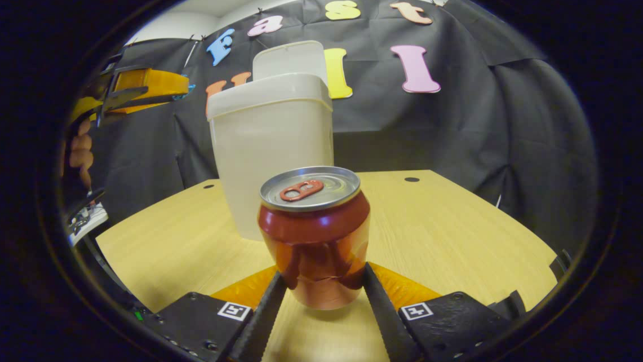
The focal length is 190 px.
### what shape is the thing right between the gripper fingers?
it's a cylinder that narrows a bit at the top.

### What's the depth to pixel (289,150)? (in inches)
Estimated at 9.7 inches.

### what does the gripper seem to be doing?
it seems to be picking up or holding a drink can, maybe to put it in the white bin.

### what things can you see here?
red can, white bin, wooden table, colorful letters, black cloth, gripper fingers

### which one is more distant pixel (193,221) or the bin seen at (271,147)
Pixel (193,221) is farther.

